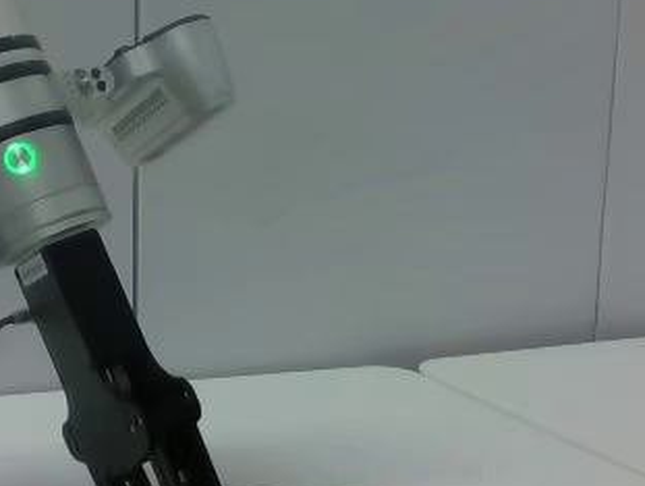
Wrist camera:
Looking at this photo, would you say the spot at pixel (x=378, y=258) is nearer to the camera than the spot at pixel (x=1, y=474)?
no

What's the z-distance of the spot at pixel (x=571, y=98) from the camera?
I'd say 100.1 cm.

From this vantage point, how far off is the spot at pixel (x=556, y=268)?
102.5 cm, roughly.

Of the spot at pixel (x=332, y=283) and the spot at pixel (x=44, y=19), which one is farther from the camera?
I'd go with the spot at pixel (x=332, y=283).

Where along the depth axis is the spot at pixel (x=227, y=229), counting from the camera?
About 88.3 cm.

